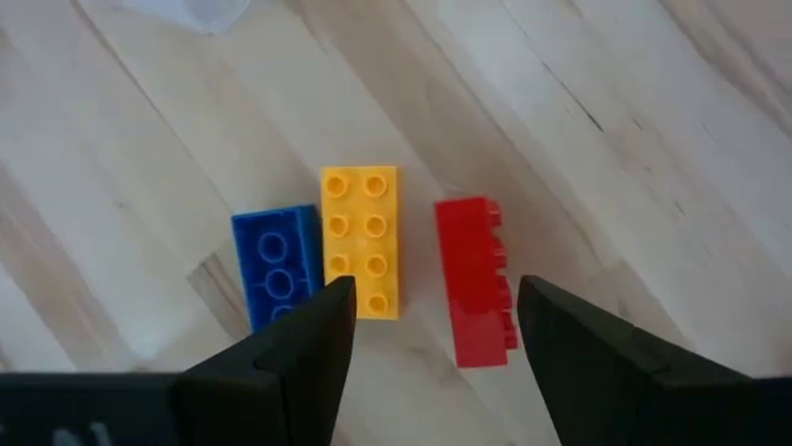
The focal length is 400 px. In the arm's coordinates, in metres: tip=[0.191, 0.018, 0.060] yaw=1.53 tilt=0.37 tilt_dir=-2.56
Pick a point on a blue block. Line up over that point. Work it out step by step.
Blue block: at (279, 233)
Spot straight below the gripper: (453, 270)
Error right in the image ≈ -0.073 m
Error up in the image ≈ 0.011 m
Image right, in the arm's axes = (cos(yaw), sin(yaw)) = (cos(1.53), sin(1.53)) = (0.041, 0.999)
Image up, in the arm's axes = (-sin(yaw), cos(yaw)) = (-0.999, 0.041)
Move = error right × image right + error up × image up = -0.073 × (0.041, 0.999) + 0.011 × (-0.999, 0.041) = (-0.014, -0.072) m
New position = tip + move = (0.191, 0.018) + (-0.014, -0.072) = (0.177, -0.054) m
Length of the move = √((-0.014)² + (-0.072)²) = 0.073 m
Lined up before moving (within 0.02 m)? 0.073 ≥ 0.02, so no
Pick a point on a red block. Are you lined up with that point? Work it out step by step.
Red block: at (468, 217)
Spot straight below the gripper: (453, 270)
Error right in the image ≈ 0.005 m
Error up in the image ≈ 0.019 m
Image right, in the arm's axes = (cos(yaw), sin(yaw)) = (cos(1.53), sin(1.53)) = (0.041, 0.999)
Image up, in the arm's axes = (-sin(yaw), cos(yaw)) = (-0.999, 0.041)
Move = error right × image right + error up × image up = 0.005 × (0.041, 0.999) + 0.019 × (-0.999, 0.041) = (-0.019, 0.006) m
New position = tip + move = (0.191, 0.018) + (-0.019, 0.006) = (0.172, 0.024) m
Length of the move = √((-0.019)² + 0.006²) = 0.01992 m
Lined up (within 0.02 m)? 0.01992 < 0.02, so yes
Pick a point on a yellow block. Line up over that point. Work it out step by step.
Yellow block: at (359, 187)
Spot straight below the gripper: (453, 270)
Error right in the image ≈ -0.038 m
Error up in the image ≈ 0.029 m
Image right, in the arm's axes = (cos(yaw), sin(yaw)) = (cos(1.53), sin(1.53)) = (0.041, 0.999)
Image up, in the arm's axes = (-sin(yaw), cos(yaw)) = (-0.999, 0.041)
Move = error right × image right + error up × image up = -0.038 × (0.041, 0.999) + 0.029 × (-0.999, 0.041) = (-0.031, -0.037) m
New position = tip + move = (0.191, 0.018) + (-0.031, -0.037) = (0.160, -0.019) m
Length of the move = √((-0.031)² + (-0.037)²) = 0.048 m
Lined up before moving (within 0.02 m)? 0.048 ≥ 0.02, so no
